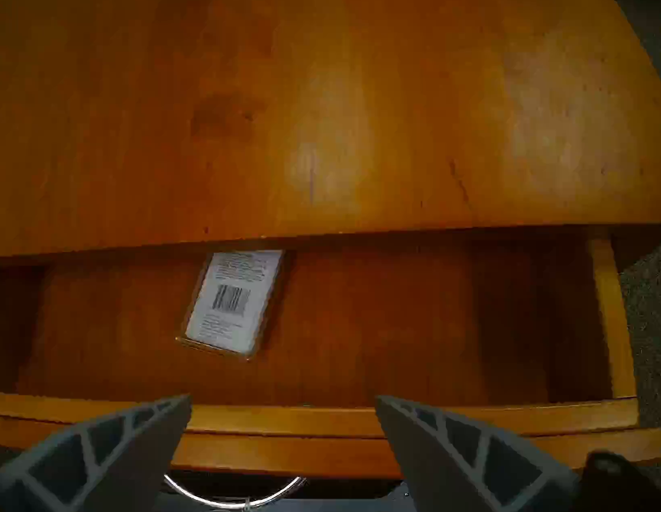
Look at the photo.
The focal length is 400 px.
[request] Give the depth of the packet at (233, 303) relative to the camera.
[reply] 279mm, roughly.
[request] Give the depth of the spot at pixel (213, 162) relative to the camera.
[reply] 223mm, roughly.
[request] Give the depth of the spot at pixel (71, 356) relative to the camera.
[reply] 288mm, roughly.
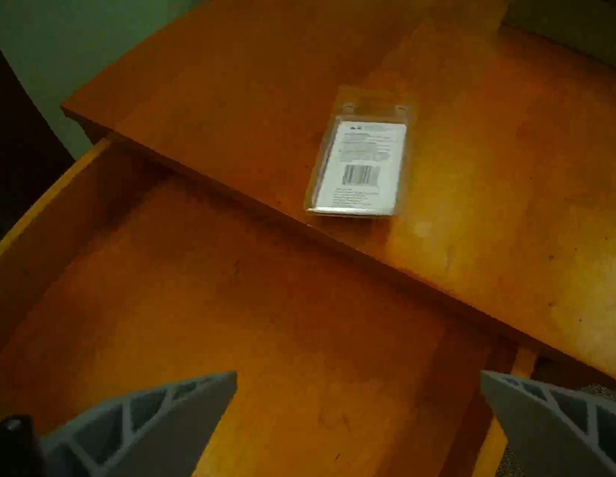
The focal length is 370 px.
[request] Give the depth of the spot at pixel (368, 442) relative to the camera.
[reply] 276mm, roughly.
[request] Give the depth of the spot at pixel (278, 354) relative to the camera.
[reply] 323mm, roughly.
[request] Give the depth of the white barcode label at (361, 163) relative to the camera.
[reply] 280mm, roughly.
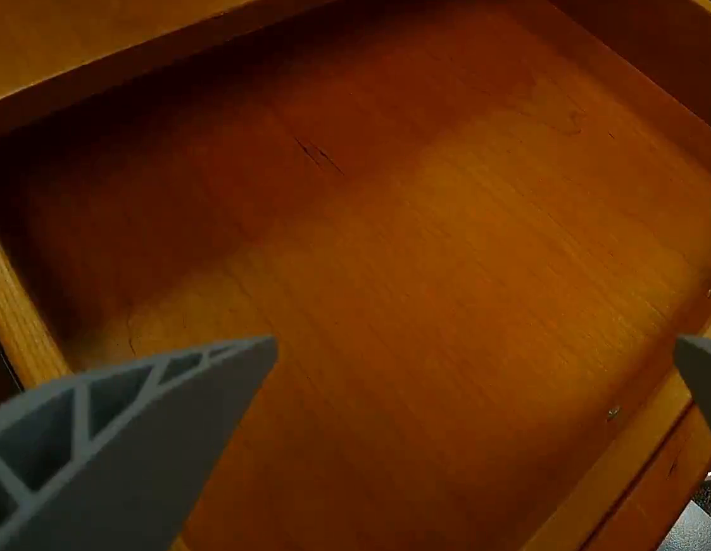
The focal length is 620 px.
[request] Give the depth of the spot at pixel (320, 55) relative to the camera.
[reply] 404mm, roughly.
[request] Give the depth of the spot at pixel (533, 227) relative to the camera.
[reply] 351mm, roughly.
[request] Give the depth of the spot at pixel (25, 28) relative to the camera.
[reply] 254mm, roughly.
